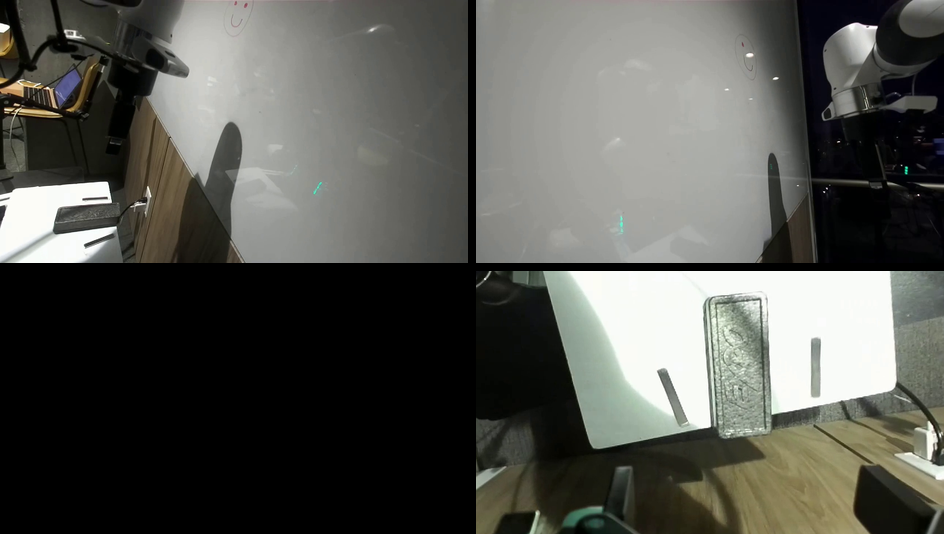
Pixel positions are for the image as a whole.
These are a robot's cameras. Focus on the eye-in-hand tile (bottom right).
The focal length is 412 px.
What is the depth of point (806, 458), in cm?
90.8
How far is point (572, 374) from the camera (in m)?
0.401
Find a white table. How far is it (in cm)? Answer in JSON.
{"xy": [629, 310], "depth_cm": 38.4}
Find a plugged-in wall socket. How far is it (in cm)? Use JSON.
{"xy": [940, 465], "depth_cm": 74.3}
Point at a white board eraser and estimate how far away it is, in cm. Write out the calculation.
Pixel: (740, 369)
Edge pixels: (734, 294), (742, 437)
Apparent size = √((742 - 734)² + (437 - 294)²) = 143 px
True size ≈ 12.4 cm
Depth = focal length × true size / apparent size = 412 × 12.4 / 143 = 35.7 cm
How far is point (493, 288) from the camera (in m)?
0.381
